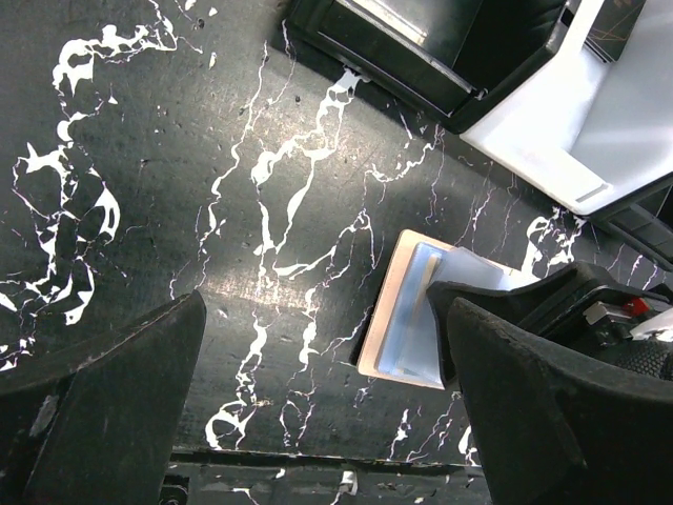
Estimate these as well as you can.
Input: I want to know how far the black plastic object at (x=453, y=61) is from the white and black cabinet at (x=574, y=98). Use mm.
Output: about 110 mm
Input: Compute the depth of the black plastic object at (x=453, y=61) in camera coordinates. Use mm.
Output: about 265 mm
